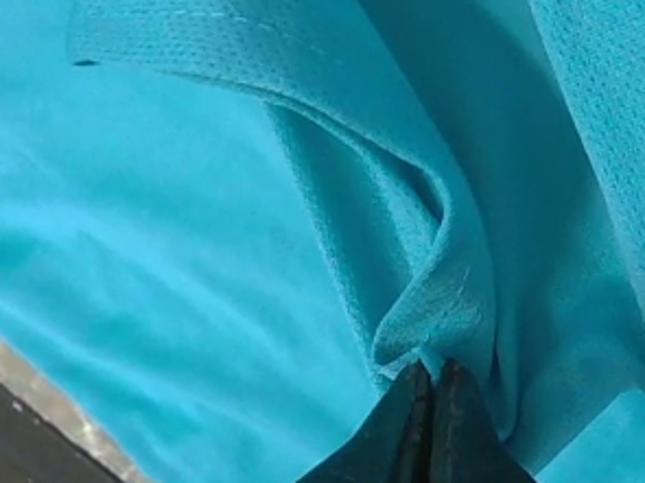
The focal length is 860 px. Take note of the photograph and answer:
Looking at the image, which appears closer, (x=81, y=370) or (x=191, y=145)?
(x=191, y=145)

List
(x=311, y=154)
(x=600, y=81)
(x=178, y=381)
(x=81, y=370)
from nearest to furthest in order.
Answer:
1. (x=600, y=81)
2. (x=311, y=154)
3. (x=178, y=381)
4. (x=81, y=370)

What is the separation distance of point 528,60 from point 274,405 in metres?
0.172

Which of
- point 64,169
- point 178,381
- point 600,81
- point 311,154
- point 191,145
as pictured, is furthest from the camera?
point 178,381

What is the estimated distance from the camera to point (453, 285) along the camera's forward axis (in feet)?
0.497

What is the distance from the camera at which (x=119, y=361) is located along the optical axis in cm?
34.3

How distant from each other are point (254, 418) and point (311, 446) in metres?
0.024

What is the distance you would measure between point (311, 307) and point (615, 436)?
98mm

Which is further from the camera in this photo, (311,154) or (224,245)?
(224,245)

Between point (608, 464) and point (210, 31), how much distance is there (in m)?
0.141

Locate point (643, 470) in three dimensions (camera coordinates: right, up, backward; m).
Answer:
(0.079, -0.057, -0.200)

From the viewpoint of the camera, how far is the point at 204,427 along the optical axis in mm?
338

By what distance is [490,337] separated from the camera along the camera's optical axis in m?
0.156

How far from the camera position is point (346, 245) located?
0.193 metres

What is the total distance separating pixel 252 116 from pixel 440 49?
3.00 inches

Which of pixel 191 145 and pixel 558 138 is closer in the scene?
pixel 558 138

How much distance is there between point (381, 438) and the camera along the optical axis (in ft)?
0.351

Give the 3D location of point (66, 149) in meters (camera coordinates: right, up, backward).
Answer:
(-0.081, 0.029, -0.297)

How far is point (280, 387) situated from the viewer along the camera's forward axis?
0.290 meters

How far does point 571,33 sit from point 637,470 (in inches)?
4.58

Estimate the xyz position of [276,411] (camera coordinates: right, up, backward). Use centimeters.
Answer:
(-1.5, -5.8, -29.9)

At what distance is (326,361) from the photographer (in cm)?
26.9

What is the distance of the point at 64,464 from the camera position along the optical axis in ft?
1.495
